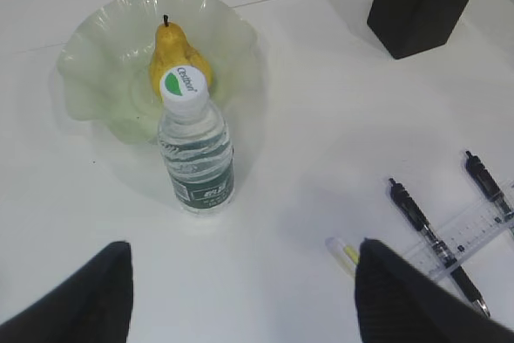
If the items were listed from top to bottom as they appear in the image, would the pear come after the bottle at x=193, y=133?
no
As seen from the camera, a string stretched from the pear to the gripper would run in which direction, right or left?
right
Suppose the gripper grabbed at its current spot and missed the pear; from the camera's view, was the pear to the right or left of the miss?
left
